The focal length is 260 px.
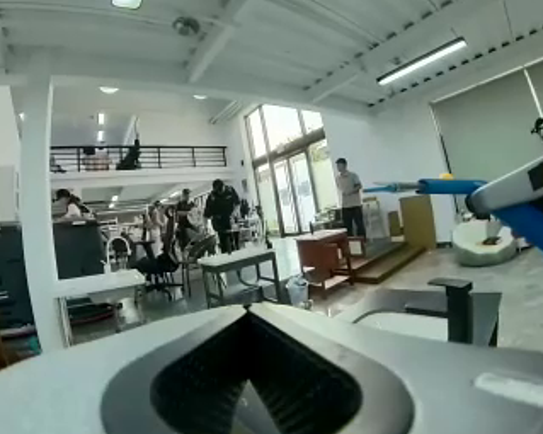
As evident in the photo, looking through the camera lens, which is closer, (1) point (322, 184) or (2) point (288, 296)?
(2) point (288, 296)

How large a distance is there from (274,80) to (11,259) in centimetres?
372.4

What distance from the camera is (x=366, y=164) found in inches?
208.18

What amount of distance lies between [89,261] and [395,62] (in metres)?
4.649

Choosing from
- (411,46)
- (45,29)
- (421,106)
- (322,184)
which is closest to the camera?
(45,29)

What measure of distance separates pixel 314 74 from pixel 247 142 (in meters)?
3.101

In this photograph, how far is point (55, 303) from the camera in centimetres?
146.8

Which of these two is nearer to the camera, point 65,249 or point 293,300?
point 65,249

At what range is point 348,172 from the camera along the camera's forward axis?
178.95 inches

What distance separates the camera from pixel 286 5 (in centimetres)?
186.9

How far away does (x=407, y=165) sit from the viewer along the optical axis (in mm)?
4732

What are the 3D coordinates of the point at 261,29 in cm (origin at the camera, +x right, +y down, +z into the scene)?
(-6.3, -185.0, 216.2)

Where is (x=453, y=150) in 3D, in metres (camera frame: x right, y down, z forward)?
(3.362, -1.122, 4.183)

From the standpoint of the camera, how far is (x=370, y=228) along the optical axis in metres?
4.950

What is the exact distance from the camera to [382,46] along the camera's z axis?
8.791 feet

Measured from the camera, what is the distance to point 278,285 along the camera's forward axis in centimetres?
276.4

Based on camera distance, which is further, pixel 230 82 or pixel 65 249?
pixel 230 82

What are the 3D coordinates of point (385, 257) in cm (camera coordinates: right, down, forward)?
(190.2, 70.2, 421.4)

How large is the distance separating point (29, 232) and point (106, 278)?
75.1cm

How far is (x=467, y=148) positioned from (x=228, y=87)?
4.214 m

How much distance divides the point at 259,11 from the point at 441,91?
3.786 metres

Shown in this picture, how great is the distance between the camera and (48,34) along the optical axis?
4.638ft

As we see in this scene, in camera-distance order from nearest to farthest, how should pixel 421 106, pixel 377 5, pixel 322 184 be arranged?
pixel 377 5 → pixel 421 106 → pixel 322 184
